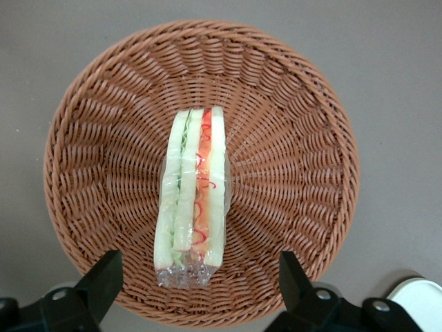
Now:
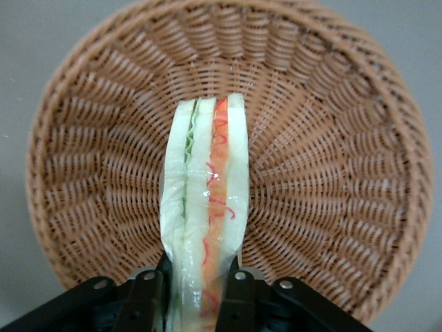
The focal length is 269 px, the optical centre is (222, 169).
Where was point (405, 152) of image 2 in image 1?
[340, 147]
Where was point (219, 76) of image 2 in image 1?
[204, 87]
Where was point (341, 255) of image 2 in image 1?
[298, 231]
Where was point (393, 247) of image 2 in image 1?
[334, 219]
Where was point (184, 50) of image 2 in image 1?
[178, 66]
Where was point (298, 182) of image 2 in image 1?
[264, 172]
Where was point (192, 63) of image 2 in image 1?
[183, 77]
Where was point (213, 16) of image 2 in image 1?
[202, 43]
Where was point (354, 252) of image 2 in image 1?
[307, 227]
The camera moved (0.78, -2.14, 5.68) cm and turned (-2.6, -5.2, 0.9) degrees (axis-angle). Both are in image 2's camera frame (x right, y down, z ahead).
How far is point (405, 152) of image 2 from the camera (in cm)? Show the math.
Same point in image 1: (340, 147)
Lens distortion: small
Corrected for the turn = (340, 147) rotated by (2.6, 5.2, -0.9) degrees = (371, 131)
Parallax in x = 371 - 405 = -34 px
Pixels from centre = 371 - 222 = 149 px
Depth = (focal length · move right - pixels from centre · move ahead) / parallax = (269 · 0.78 - 149 · 5.68) / (-34) = (209.82 - 846.32) / (-34) = -636.5 / (-34) = 18.7 cm
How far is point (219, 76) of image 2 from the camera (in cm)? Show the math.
Same point in image 1: (204, 87)
Lens distortion: small
Corrected for the turn = (204, 87) rotated by (2.6, 5.2, -0.9) degrees = (227, 74)
Parallax in x = 227 - 219 = 8 px, too small to triangulate
Estimated depth ≈ 22.0 cm
